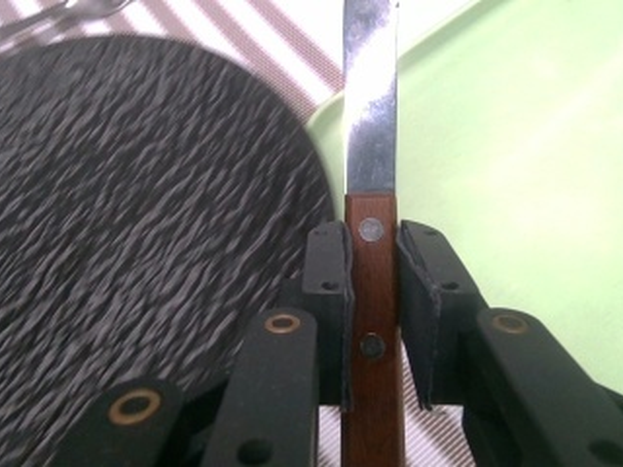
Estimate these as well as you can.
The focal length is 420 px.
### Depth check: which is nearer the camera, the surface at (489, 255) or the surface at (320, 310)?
the surface at (320, 310)

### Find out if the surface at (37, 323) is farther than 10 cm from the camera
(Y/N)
Y

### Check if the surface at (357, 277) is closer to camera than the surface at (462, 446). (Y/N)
Y

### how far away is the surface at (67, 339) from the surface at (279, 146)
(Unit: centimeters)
around 11.3 cm

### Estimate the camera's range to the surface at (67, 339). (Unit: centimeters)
around 16.8 cm

